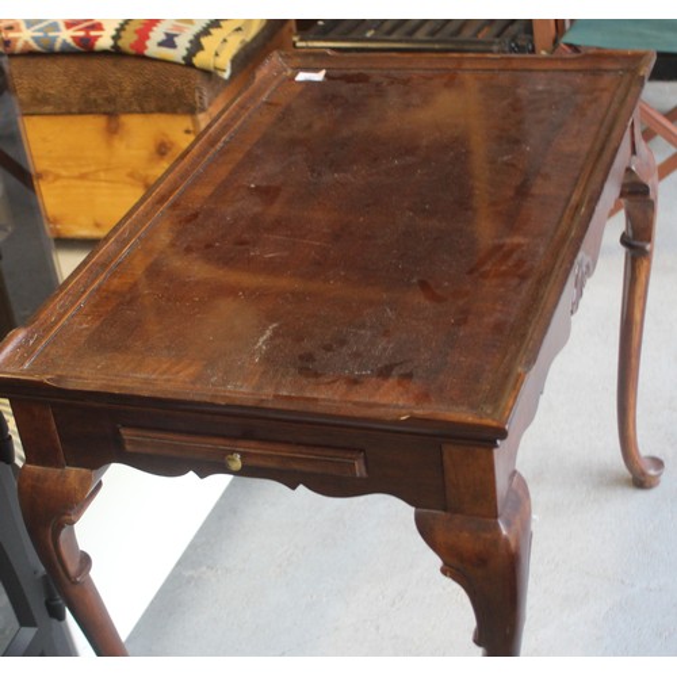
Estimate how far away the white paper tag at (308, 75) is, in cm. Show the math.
Opposite edges: (294, 77), (325, 75)
Physical size: about 4.1 cm
Size in the image = sqrt((325 - 294)^2 + (77 - 75)^2) = 31 px
Focal length: about 1200 px
Distance = focal length * physical size / size in the image = 1200 * 4.1 / 31 = 158.7 cm
